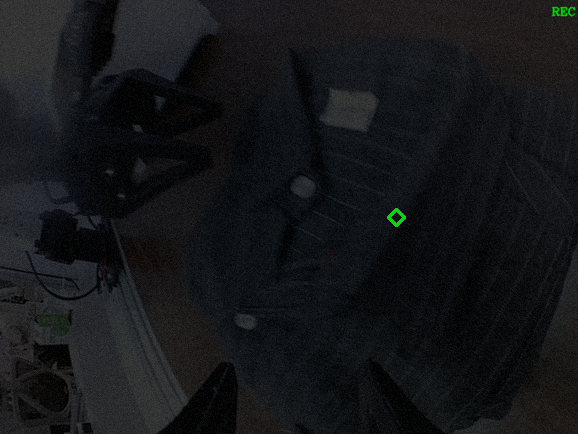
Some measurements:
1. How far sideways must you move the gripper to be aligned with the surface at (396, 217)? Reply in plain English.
From here, 38 millimetres to the right.
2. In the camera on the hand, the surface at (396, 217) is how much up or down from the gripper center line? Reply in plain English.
A correction of 40 millimetres up.
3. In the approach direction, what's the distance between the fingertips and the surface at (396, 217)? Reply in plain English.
42 millimetres from the fingertips.
